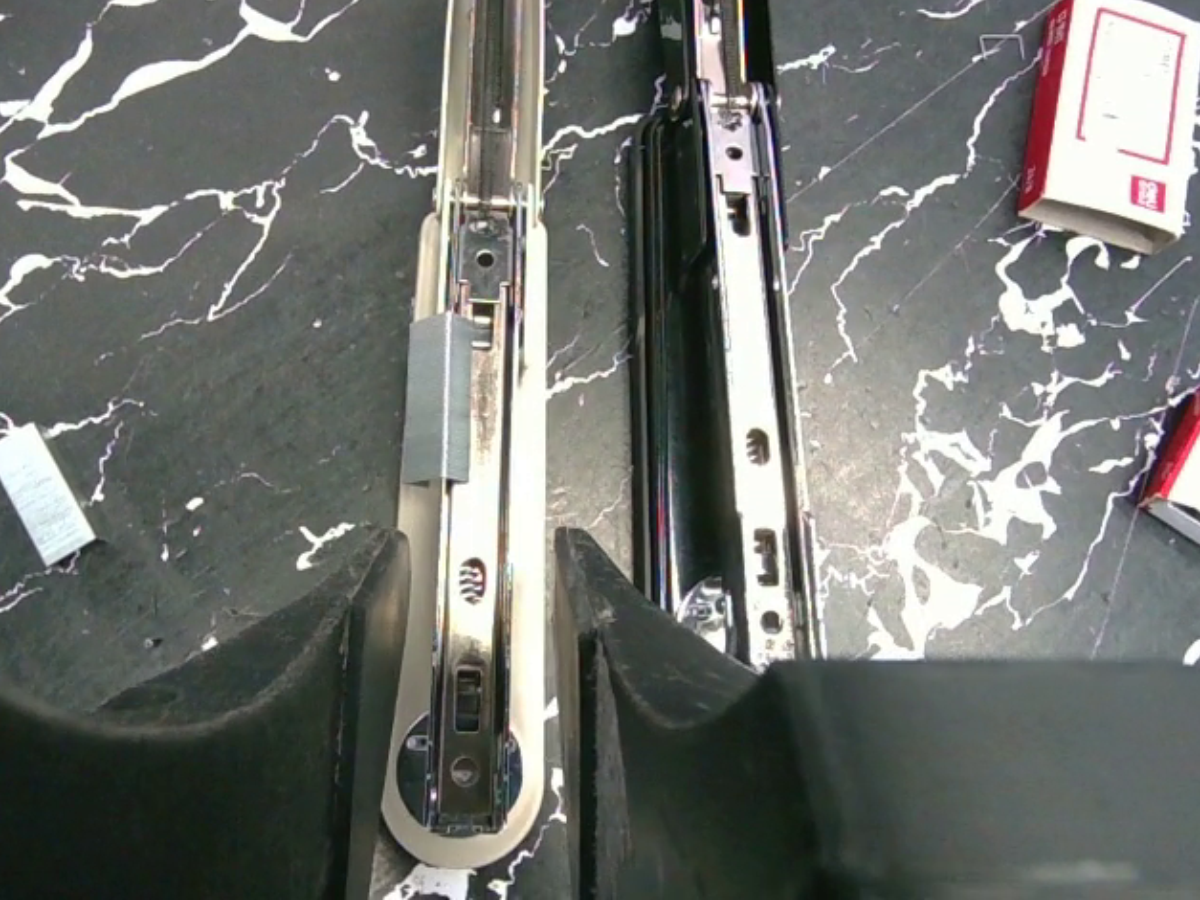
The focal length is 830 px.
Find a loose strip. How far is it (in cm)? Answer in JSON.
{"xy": [37, 495], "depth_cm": 18.7}
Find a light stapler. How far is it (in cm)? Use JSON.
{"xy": [492, 269], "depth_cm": 18.8}
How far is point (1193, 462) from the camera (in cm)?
20.5
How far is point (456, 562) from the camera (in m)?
0.18
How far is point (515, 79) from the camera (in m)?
0.20
